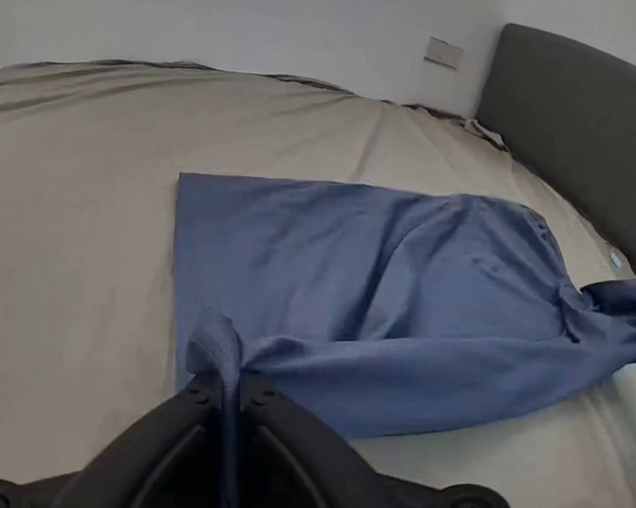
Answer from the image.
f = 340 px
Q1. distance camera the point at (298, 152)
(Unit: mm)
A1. 596 mm

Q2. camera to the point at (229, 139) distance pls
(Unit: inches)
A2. 22.4 in

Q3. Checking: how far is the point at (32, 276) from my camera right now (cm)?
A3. 23.4 cm

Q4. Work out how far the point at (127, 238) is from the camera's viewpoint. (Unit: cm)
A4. 31.2 cm

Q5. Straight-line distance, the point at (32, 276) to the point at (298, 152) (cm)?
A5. 47.7 cm

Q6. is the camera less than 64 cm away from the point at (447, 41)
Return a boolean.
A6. false

